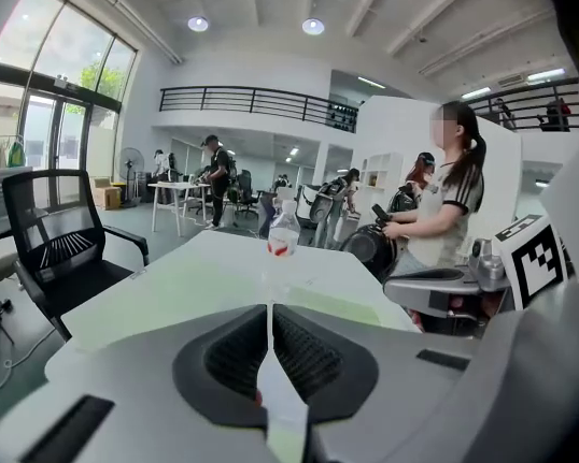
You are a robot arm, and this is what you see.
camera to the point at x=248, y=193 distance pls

I'd estimate 3.99 m.

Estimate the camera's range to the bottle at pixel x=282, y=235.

About 0.36 m from the camera.

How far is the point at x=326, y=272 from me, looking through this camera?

About 0.56 m from the camera.

